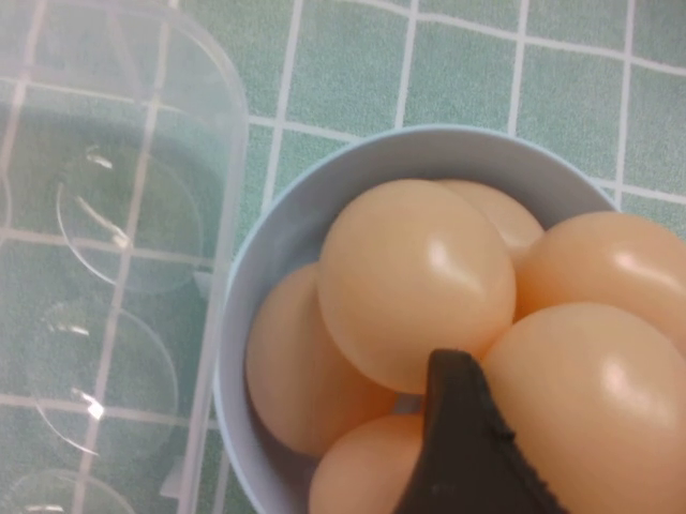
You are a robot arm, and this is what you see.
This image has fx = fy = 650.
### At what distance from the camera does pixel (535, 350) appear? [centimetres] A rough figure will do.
11 centimetres

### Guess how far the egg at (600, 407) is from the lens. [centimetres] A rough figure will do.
10 centimetres

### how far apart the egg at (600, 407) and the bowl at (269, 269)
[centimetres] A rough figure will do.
10 centimetres

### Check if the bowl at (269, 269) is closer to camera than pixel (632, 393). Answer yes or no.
no

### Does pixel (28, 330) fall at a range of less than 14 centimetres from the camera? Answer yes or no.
no

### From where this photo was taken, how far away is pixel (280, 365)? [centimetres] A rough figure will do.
16 centimetres

